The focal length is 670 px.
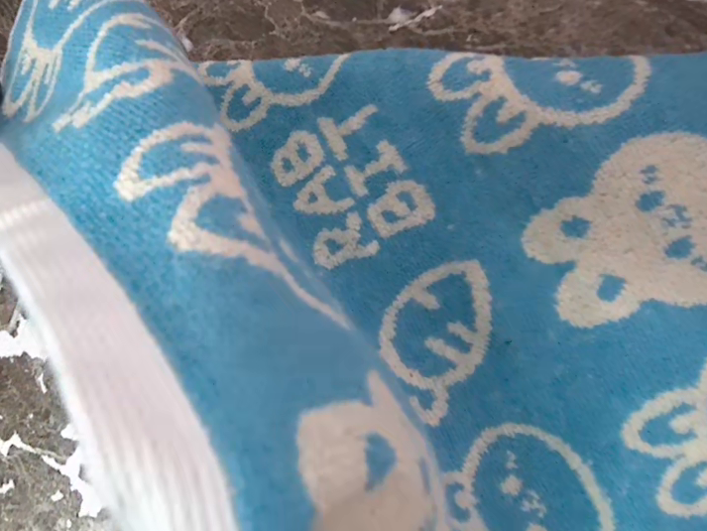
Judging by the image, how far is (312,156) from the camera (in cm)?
25.1

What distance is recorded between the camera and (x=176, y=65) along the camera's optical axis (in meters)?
0.140

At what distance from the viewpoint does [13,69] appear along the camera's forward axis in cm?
19.0

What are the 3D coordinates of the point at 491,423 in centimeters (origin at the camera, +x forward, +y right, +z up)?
(23.7, 4.2, -4.6)

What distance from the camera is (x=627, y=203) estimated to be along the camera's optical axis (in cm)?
22.7

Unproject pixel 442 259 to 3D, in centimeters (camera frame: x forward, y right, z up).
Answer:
(24.2, 2.8, 0.3)

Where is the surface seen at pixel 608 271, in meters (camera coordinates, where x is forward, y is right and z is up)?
(0.231, 0.077, 0.000)

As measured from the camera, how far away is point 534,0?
0.840 ft

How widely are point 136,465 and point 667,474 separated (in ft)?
0.641

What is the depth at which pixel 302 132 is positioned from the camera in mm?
252

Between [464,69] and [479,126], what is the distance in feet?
0.063

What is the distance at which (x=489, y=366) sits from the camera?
239mm

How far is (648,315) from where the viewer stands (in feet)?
0.754

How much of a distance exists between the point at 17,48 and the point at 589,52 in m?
0.199

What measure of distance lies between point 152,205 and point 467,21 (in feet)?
0.622

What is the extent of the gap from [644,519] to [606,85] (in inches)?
4.93

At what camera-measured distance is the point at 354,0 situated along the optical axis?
0.268m
